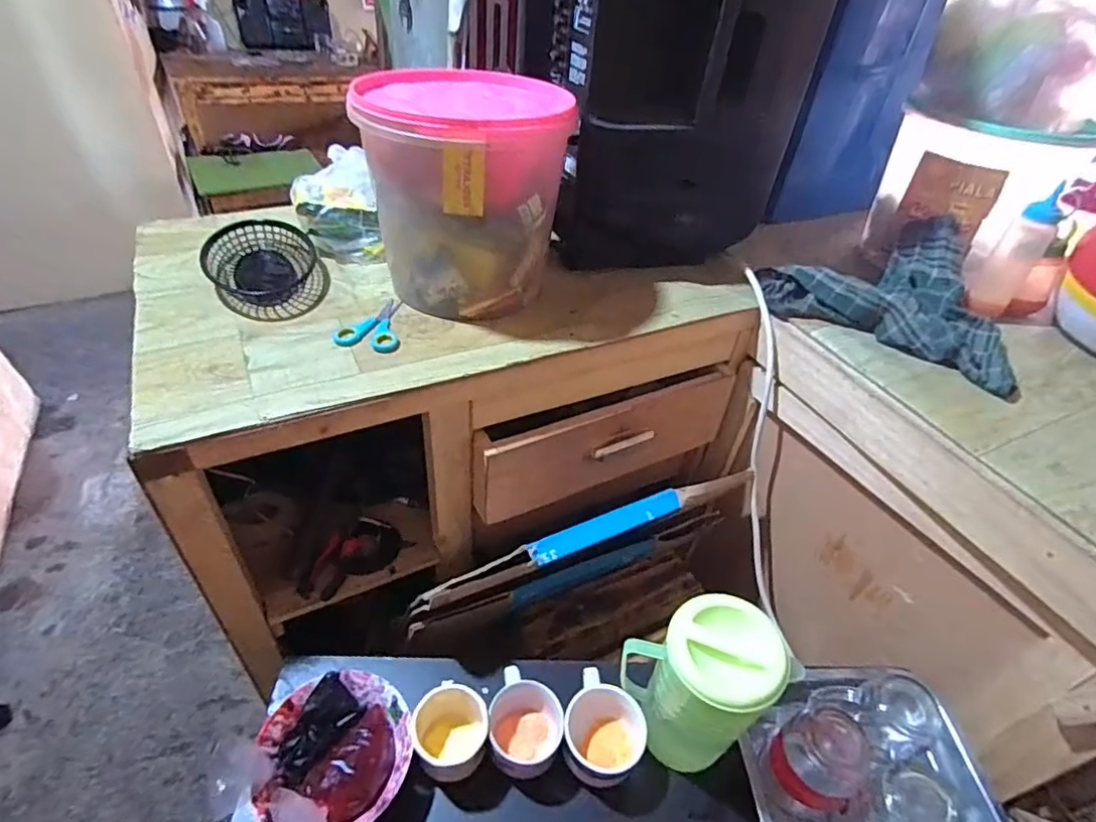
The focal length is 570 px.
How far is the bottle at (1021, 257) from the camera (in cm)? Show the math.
Edges: (1065, 181), (973, 312)
Physical size parallel to the image plane ≈ 23.0 cm
Size in pixels = √((1065 - 973)² + (312 - 181)²) = 160 px
Distance from the camera = focal length × physical size / size in pixels = 570 × 23.0 / 160 = 81.9 cm
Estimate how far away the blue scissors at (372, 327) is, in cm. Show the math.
Edges: (333, 341), (401, 302)
Physical size parallel to the image plane ≈ 9.9 cm
Size in pixels = √((401 - 333)² + (341 - 302)²) = 78 px
Distance from the camera = focal length × physical size / size in pixels = 570 × 9.9 / 78 = 72.3 cm
